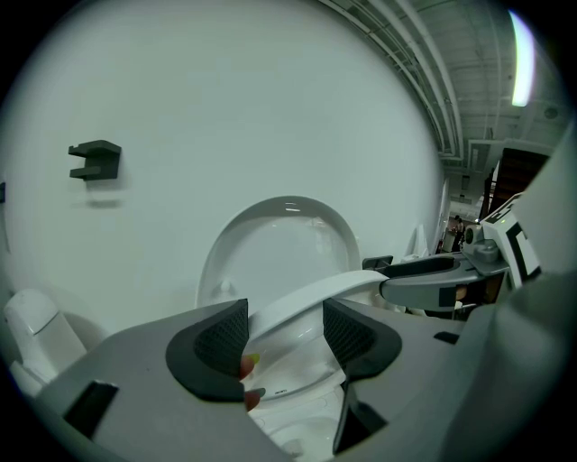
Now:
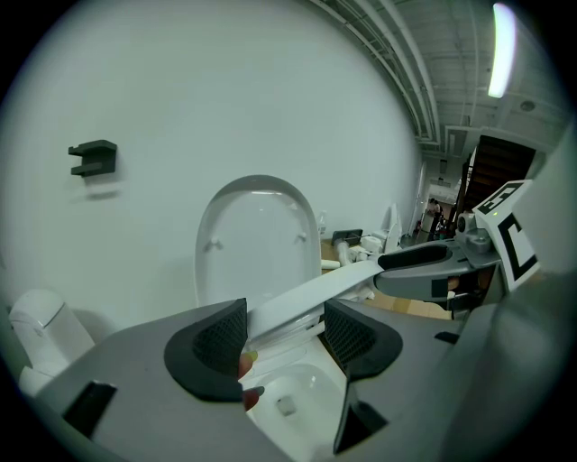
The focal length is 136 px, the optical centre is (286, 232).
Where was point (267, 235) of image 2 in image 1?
[296, 277]
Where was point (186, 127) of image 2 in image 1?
[200, 131]
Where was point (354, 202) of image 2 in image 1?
[383, 224]
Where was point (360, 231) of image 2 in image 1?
[390, 258]
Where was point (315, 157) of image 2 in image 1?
[347, 174]
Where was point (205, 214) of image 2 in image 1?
[212, 251]
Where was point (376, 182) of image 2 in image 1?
[404, 202]
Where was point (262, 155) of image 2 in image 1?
[289, 169]
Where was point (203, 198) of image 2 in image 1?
[216, 218]
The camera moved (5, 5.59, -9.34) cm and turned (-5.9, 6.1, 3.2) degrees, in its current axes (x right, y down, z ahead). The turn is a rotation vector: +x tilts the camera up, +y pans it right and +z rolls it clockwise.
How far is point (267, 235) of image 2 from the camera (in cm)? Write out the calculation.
In image 1: (296, 277)
Lens distortion: small
With the camera's turn undone = (296, 277) rotated by (5.9, -6.1, -3.2) degrees = (283, 262)
Parallax in y = 262 - 235 = 27 px
Pixels from centre = 262 - 232 = 30 px
Depth = (focal length · move down - pixels from centre · move ahead) / parallax = (136 · 5.59 - 30 · (-9.34)) / 27 = (760.24 - (-280.2)) / 27 = 1040.44 / 27 = 38.5 cm
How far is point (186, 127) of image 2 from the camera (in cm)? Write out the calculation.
In image 1: (200, 131)
Lens distortion: too large to triangulate
Depth ≈ 34.0 cm
